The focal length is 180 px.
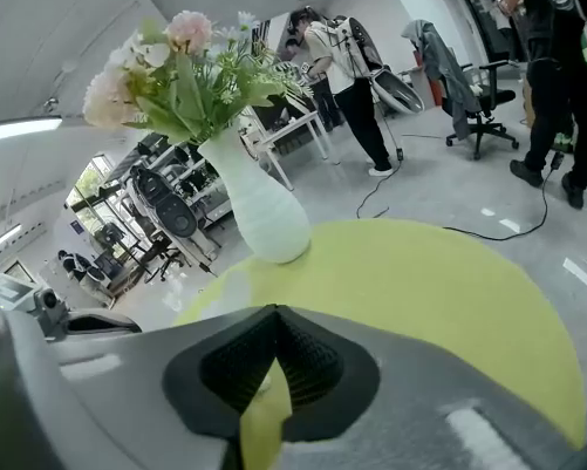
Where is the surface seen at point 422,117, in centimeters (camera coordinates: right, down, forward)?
(194.2, -166.5, 201.5)

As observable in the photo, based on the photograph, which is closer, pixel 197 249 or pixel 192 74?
pixel 192 74

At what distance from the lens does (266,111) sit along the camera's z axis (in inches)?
160.91

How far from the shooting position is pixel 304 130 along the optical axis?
10.273 feet

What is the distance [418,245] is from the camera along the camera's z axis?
0.181 metres

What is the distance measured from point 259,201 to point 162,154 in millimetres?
2828

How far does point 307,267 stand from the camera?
24.1cm

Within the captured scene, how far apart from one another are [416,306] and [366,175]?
5.952 feet

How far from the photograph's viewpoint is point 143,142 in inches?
75.28

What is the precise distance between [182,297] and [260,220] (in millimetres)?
1982

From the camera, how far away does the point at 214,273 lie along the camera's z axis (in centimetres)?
171.2

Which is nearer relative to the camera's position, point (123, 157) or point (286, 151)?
point (123, 157)

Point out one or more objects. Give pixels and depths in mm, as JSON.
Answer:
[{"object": "white vase", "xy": [265, 217], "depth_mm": 219}]

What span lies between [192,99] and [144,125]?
5.4 centimetres

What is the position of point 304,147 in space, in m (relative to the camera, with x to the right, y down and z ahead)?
(0.218, -1.635, 3.086)

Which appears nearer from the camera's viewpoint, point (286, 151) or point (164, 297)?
point (164, 297)

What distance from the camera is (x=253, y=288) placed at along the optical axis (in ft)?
0.848

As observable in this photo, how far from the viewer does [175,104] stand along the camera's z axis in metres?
0.112
